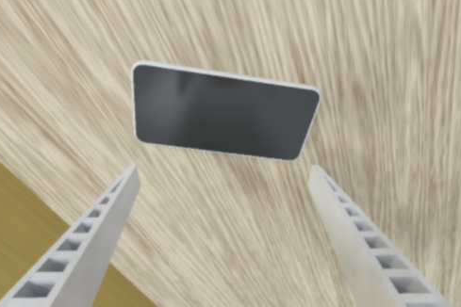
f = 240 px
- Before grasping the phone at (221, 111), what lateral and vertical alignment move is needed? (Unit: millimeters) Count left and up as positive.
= (+3, +9)
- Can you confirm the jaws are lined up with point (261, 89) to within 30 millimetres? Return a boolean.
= false
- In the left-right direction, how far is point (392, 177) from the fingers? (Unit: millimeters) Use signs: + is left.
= -181
